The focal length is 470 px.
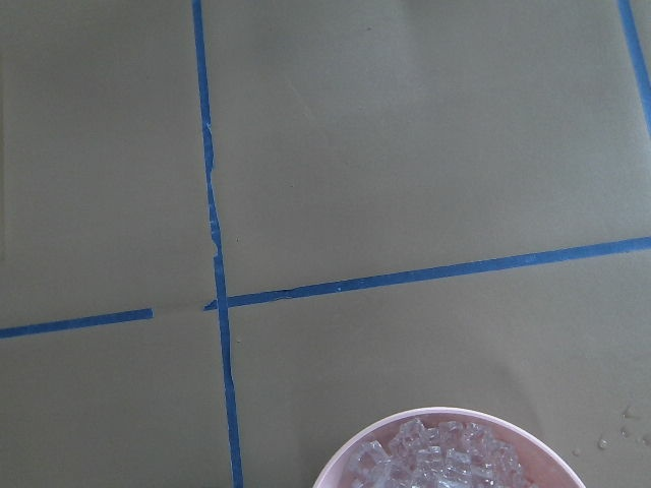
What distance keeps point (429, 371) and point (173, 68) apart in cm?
39.6

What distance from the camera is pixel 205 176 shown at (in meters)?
0.47

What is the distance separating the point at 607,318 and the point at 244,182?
347mm

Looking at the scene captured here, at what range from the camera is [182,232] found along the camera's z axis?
0.47 metres

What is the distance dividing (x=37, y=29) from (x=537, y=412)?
25.47 inches

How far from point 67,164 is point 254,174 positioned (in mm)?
209

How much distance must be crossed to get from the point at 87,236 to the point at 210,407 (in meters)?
0.22

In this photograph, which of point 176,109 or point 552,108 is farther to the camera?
point 176,109

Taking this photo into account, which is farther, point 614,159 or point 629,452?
point 614,159

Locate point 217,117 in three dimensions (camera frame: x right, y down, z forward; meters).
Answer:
(-0.111, -0.127, 0.477)

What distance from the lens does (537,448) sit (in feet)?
1.01

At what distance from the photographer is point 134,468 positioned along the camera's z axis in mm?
446

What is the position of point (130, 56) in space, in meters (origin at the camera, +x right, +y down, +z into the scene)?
(-0.210, -0.200, 0.503)

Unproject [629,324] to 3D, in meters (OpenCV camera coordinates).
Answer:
(0.252, 0.069, 0.391)

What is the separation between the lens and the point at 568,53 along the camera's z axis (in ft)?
1.40

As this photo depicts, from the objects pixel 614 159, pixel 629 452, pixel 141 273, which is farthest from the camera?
pixel 141 273

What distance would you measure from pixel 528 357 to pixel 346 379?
0.518ft

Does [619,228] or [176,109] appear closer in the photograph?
[619,228]

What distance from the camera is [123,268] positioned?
0.47 m

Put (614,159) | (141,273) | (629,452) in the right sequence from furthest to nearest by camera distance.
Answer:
(141,273)
(614,159)
(629,452)

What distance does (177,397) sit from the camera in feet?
1.47

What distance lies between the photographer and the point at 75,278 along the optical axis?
481 millimetres

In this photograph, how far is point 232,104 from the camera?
476 mm
